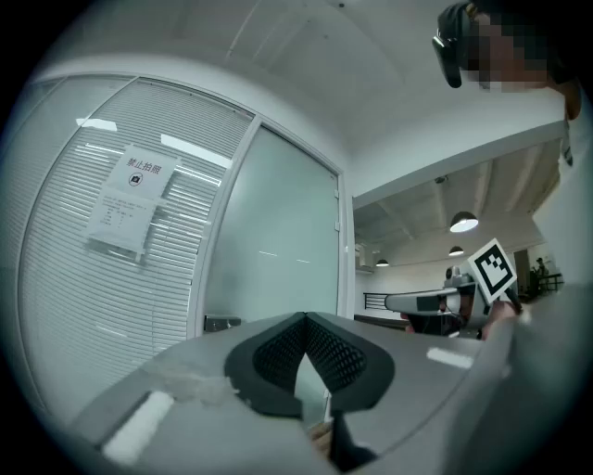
Operator: What is the distance between the camera and the door @ (277, 232) in inches? Digits only.
Robot: 32.1
Operator: How far is the door @ (277, 232) to the point at (331, 301) in inches? Digits only.
Robot: 24.6
Operator: For this image, determine the depth of the point at (327, 126). In inches, please. Digits only.
Robot: 54.2
Operator: What's the camera depth reading for the point at (315, 192) in inches? Digits only.
Robot: 42.4
